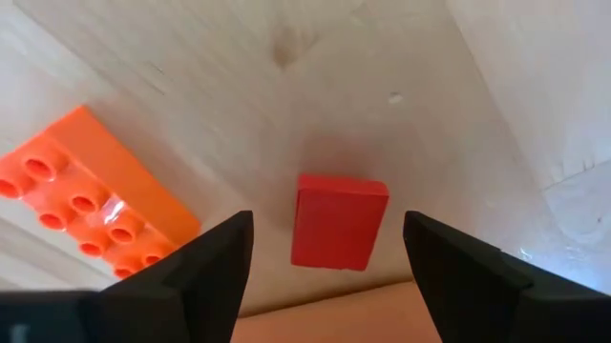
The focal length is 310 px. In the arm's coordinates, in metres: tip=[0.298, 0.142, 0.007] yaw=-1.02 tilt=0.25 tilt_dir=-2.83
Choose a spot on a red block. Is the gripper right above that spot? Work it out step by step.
Red block: at (342, 203)
Spot straight below the gripper: (334, 219)
Error right in the image ~ 0.002 m
Error up in the image ~ 0.007 m
Image right, in the arm's axes = (cos(yaw), sin(yaw)) = (cos(-1.02), sin(-1.02)) = (0.523, -0.852)
Image up, in the arm's axes = (-sin(yaw), cos(yaw)) = (0.852, 0.523)
Move = error right * image right + error up * image up = 0.002 * (0.523, -0.852) + 0.007 * (0.852, 0.523) = (0.007, 0.002) m
Goal = tip + move = (0.298, 0.142) + (0.007, 0.002) = (0.305, 0.144) m
Length of the move = sqrt(0.007**2 + 0.002**2) = 0.007 m
Lined up (within 0.02 m)? 0.007 < 0.02, so yes
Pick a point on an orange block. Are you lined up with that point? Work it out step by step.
Orange block: at (74, 175)
Spot straight below the gripper: (334, 219)
Error right in the image ~ -0.085 m
Error up in the image ~ 0.019 m
Image right, in the arm's axes = (cos(yaw), sin(yaw)) = (cos(-1.02), sin(-1.02)) = (0.523, -0.852)
Image up, in the arm's axes = (-sin(yaw), cos(yaw)) = (0.852, 0.523)
Move = error right * image right + error up * image up = -0.085 * (0.523, -0.852) + 0.019 * (0.852, 0.523) = (-0.028, 0.082) m
Goal = tip + move = (0.298, 0.142) + (-0.028, 0.082) = (0.270, 0.224) m
Length of the move = sqrt((-0.028)**2 + 0.082**2) = 0.087 m
Lined up (within 0.02 m)? 0.087 >= 0.02, so no
